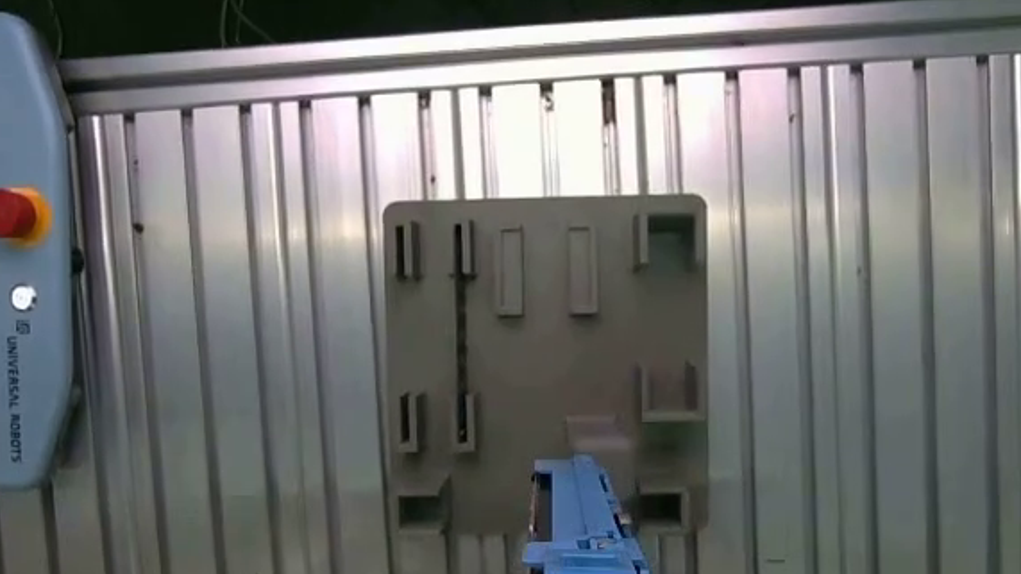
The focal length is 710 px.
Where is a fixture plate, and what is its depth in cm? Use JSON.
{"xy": [542, 354], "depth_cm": 45.6}
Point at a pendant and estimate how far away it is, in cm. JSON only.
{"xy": [15, 281], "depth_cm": 43.4}
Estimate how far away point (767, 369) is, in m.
0.461
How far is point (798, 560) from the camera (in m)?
0.465
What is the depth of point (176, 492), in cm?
48.0
